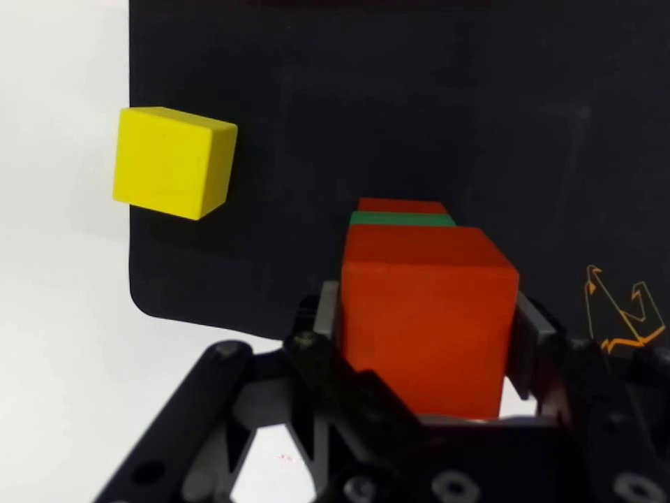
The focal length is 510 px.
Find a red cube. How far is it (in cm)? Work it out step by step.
Position in the image: (427, 335)
Endpoints: (340, 295), (514, 321)
Apparent span = √((514 - 340)² + (321 - 295)²) = 176 px
True span ≈ 5.2 cm
Distance = focal length × true span / apparent span = 510 × 5.2 / 176 = 15.1 cm
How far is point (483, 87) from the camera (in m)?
0.287
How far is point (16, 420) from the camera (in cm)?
38.9
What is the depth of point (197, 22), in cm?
29.0
